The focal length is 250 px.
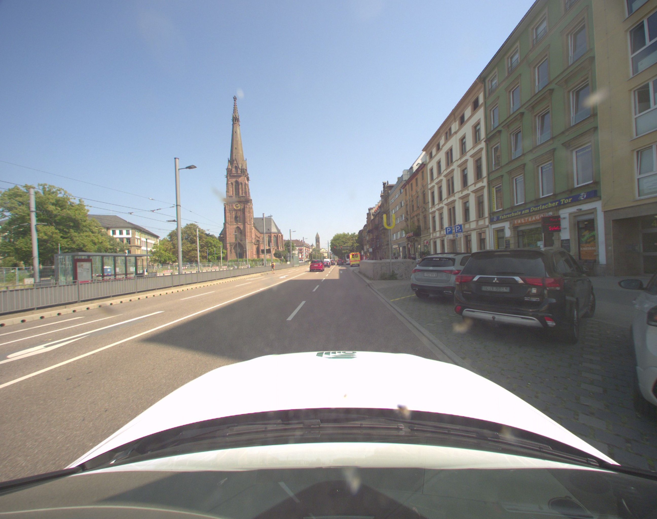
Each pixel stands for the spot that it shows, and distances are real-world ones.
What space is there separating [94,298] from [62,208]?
70182 mm

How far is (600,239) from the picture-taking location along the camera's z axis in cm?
1271

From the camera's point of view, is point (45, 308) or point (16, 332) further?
point (45, 308)

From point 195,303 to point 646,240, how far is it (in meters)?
21.0

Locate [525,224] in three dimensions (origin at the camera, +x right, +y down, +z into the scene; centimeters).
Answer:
(1413, -239, 1805)

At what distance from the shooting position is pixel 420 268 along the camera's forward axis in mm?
8332

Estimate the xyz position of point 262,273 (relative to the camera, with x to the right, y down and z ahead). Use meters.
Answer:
(-9.81, 2.14, 34.31)

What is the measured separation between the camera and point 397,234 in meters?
56.8

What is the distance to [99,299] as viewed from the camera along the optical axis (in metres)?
11.2

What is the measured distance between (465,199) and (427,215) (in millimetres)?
10947

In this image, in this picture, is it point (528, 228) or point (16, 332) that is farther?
point (528, 228)

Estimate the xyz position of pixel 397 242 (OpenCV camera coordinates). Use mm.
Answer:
(14785, -3397, 56064)

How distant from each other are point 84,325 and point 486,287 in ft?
32.7

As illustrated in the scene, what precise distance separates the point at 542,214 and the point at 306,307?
1713 centimetres

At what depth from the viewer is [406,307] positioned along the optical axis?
753 centimetres

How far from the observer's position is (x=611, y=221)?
1209 cm

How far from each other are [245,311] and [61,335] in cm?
401

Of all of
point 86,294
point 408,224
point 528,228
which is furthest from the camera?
point 408,224

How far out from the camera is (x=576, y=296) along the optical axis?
3.99 metres

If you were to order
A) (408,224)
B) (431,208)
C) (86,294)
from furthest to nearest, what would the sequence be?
(408,224) > (431,208) > (86,294)

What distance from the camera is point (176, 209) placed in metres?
17.2

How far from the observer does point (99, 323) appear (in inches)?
273

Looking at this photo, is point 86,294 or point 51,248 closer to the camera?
point 86,294
